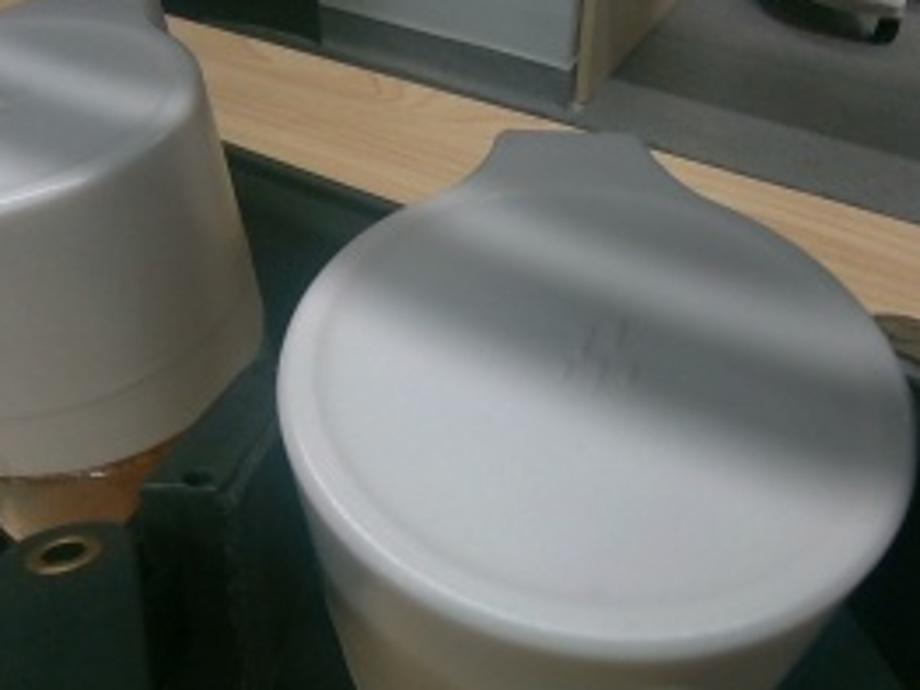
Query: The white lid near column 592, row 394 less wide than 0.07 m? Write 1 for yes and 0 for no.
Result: 1
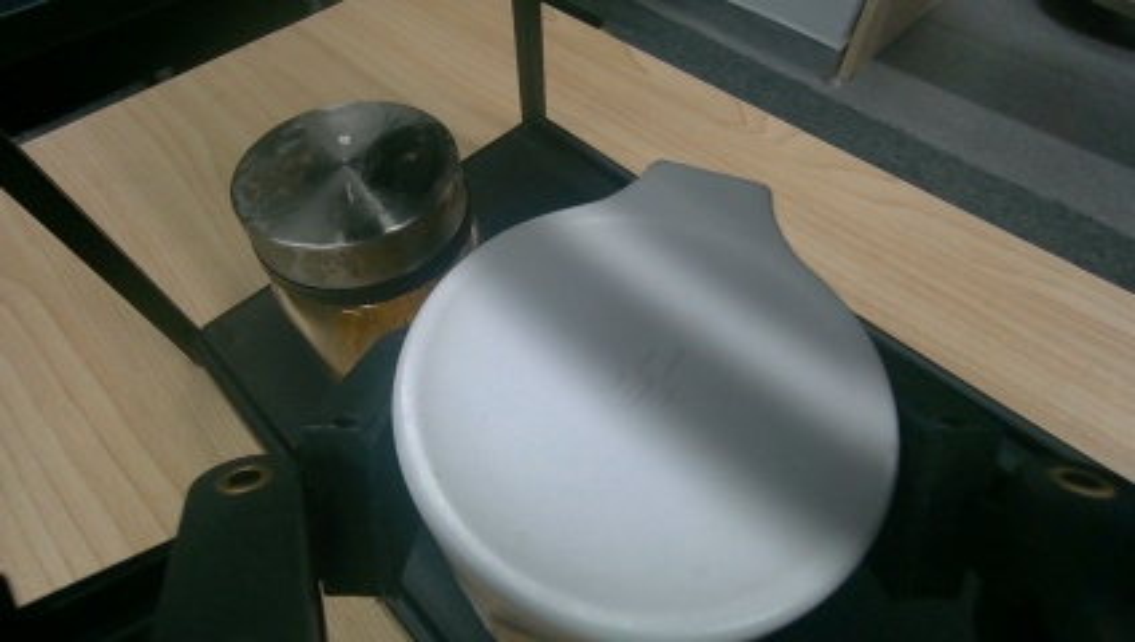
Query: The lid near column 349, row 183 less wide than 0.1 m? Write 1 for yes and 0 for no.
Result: 1
